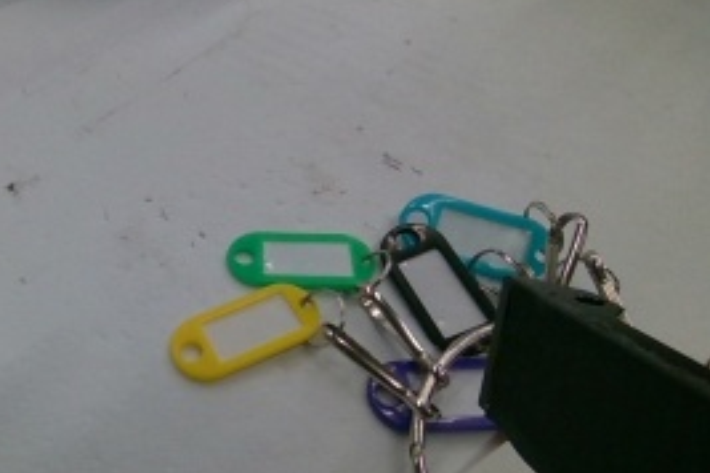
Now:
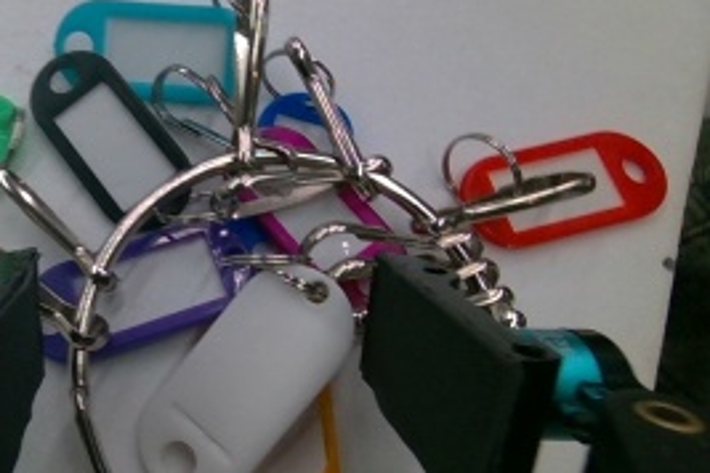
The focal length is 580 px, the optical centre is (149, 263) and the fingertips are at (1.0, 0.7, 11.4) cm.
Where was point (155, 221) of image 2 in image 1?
[473, 349]
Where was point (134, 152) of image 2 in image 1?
[456, 300]
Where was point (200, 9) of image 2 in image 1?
[513, 216]
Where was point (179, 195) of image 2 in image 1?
[493, 336]
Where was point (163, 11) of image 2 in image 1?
[485, 212]
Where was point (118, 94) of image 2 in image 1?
[447, 258]
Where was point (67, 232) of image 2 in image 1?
[409, 340]
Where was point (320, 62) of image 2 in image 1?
[609, 270]
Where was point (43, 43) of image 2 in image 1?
[385, 212]
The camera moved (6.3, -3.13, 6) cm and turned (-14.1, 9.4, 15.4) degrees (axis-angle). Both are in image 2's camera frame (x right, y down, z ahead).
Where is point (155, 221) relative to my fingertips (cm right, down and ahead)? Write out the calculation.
Same point in image 1: (473, 349)
Lens distortion: small
Without the rotation = (473, 349) rotated by (14.1, -9.4, -15.4) degrees = (353, 134)
Disparity in x = 353 − 155 = 198 px
Pixels from centre = 353 − 149 = 204 px
Depth = (focal length × move right − pixels from centre × move ahead) ÷ disparity = (580 × 6.3 − 204 × 6) ÷ 198 = (3654 − 1224) ÷ 198 = 2430 ÷ 198 = 12.3 cm
Right of the camera = (x − centre x) × depth ÷ focal length = (155 − 149) × 12.3 ÷ 580 = 0.1 cm
Down from the camera = (y − centre y) × depth ÷ focal length = (221 − 263) × 12.3 ÷ 580 = -0.9 cm
Offset = (right, down, depth) − fingertips = (0.1, -0.9, 12.3) − (1.0, 0.7, 11.4) = (-0.9, -1.6, 0.9) cm
Between the fingers? maybe
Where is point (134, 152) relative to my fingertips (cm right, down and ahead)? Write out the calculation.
Same point in image 1: (456, 300)
Lens distortion: small
Without the rotation = (456, 300) rotated by (14.1, -9.4, -15.4) degrees = (331, 92)
Disparity in x = 331 − 134 = 197 px
Pixels from centre = 331 − 149 = 182 px
Depth = (focal length × move right − pixels from centre × move ahead) ÷ disparity = (580 × 6.3 − 182 × 6) ÷ 197 = (3654 − 1092) ÷ 197 = 2562 ÷ 197 = 13.0 cm
Right of the camera = (x − centre x) × depth ÷ focal length = (134 − 149) × 13.0 ÷ 580 = -0.3 cm
Down from the camera = (y − centre y) × depth ÷ focal length = (152 − 263) × 13.0 ÷ 580 = -2.5 cm
Offset = (right, down, depth) − fingertips = (-0.3, -2.5, 13.0) − (1.0, 0.7, 11.4) = (-1.3, -3.2, 1.6) cm
Between the fingers? no
